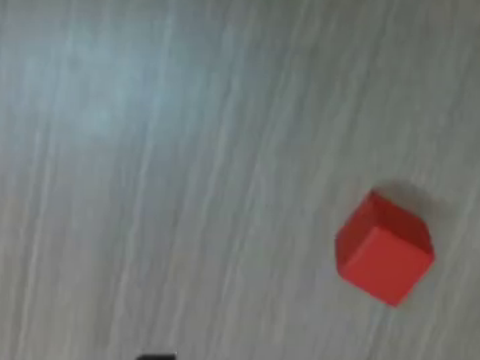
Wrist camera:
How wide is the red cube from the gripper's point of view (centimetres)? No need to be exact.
3
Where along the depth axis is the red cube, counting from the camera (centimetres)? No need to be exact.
29
